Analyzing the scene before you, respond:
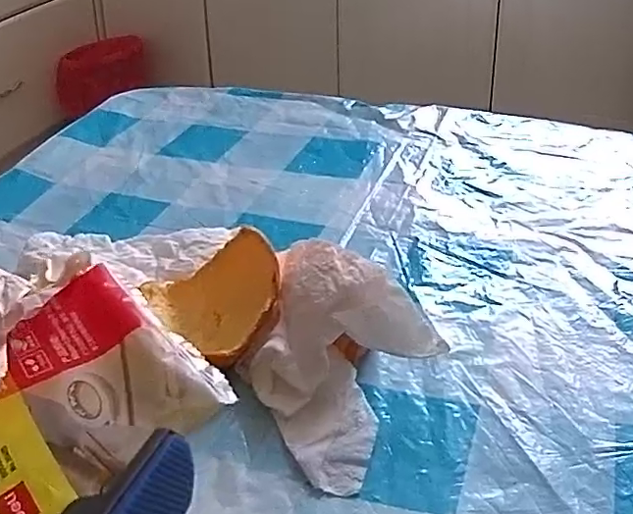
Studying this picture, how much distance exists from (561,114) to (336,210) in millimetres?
1051

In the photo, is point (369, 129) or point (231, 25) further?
point (231, 25)

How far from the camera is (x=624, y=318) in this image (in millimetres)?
266

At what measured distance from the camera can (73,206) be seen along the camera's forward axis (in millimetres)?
406

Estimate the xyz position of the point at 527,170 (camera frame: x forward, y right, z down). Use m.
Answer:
(0.396, 0.144, -0.061)

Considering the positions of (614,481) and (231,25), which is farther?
(231,25)

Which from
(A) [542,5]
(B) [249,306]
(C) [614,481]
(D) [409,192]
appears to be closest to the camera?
(C) [614,481]

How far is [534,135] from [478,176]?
3.35 inches

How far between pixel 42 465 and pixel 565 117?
1285mm

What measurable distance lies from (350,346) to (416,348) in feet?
0.110

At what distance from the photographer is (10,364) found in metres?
0.222

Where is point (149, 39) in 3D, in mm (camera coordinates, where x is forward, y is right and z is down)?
(1560, -481, -592)

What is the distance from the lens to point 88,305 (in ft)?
0.797

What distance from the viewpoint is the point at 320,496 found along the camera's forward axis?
0.206 m

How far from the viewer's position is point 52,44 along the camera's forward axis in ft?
4.749

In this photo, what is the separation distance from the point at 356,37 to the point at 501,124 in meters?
0.974

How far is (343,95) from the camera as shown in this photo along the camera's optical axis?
1442mm

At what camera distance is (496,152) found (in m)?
0.420

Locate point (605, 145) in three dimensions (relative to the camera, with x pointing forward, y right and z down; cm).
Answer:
(42.0, 21.9, -8.8)

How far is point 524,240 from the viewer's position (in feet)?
1.078

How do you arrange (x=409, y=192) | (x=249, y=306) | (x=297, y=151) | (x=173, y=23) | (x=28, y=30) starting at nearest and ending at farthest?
(x=249, y=306) → (x=409, y=192) → (x=297, y=151) → (x=28, y=30) → (x=173, y=23)

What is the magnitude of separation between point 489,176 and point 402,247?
0.102 metres

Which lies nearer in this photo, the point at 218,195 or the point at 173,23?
the point at 218,195
